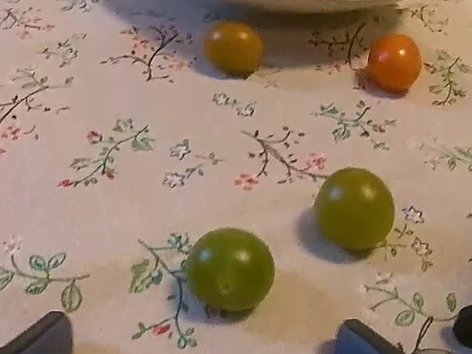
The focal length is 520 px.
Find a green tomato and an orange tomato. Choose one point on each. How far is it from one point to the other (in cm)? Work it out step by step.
Green tomato: at (229, 264), depth ≈ 15.6 cm
Orange tomato: at (394, 68), depth ≈ 25.5 cm
Gap across the image ≈ 13.1 cm
Depth gap = 25.5 − 15.6 = 9.9 cm
Total distance = √(gap across the image² + depth gap²) = √(13.1² + 9.9²) = 16.4 cm
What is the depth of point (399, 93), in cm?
26.6
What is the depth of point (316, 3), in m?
0.25
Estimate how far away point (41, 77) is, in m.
0.27
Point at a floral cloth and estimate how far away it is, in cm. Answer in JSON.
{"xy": [3, 155], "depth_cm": 21.9}
